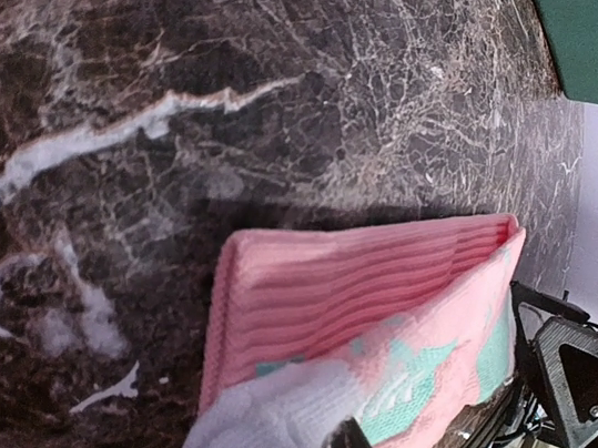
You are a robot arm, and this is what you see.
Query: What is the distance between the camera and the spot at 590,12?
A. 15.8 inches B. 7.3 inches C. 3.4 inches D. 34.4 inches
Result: B.
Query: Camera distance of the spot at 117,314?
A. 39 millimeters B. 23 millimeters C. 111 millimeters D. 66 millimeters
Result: D.
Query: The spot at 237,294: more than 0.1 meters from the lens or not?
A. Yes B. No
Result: B.
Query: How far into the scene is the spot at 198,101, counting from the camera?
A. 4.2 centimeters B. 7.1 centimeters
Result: B.
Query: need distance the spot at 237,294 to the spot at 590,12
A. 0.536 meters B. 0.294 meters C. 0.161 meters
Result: B.
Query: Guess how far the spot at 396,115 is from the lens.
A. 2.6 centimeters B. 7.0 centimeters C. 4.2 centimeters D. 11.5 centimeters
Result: D.
